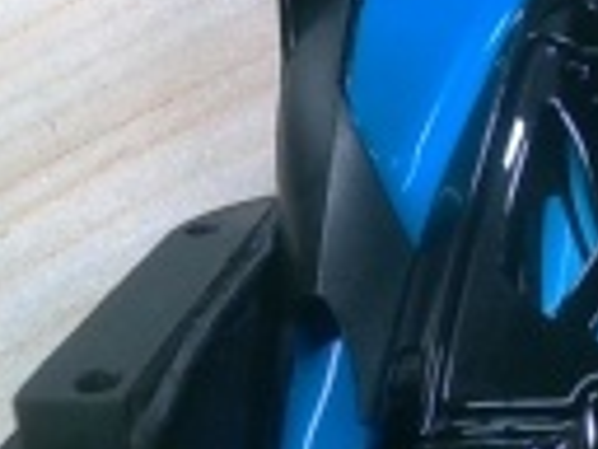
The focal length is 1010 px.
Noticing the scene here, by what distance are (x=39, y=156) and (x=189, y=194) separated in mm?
18

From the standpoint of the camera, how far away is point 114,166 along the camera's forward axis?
0.123 m

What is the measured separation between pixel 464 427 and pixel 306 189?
2.2 centimetres

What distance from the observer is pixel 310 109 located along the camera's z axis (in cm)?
8.3

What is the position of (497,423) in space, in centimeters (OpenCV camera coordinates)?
(1.5, 1.5, 7.3)

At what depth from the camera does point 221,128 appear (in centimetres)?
12.3

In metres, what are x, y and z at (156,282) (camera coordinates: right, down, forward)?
(-0.010, 0.004, 0.080)

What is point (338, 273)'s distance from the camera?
0.079 m

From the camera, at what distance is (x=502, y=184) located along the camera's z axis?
0.254 ft

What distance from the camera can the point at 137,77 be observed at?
0.128 metres

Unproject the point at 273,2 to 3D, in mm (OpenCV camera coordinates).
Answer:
(-3, -28, 130)

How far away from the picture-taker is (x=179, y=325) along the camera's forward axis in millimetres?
74

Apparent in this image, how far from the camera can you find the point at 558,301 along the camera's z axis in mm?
75

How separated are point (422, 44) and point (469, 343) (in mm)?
24

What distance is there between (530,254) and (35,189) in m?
0.067

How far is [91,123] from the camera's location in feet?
0.414

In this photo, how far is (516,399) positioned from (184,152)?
0.199ft
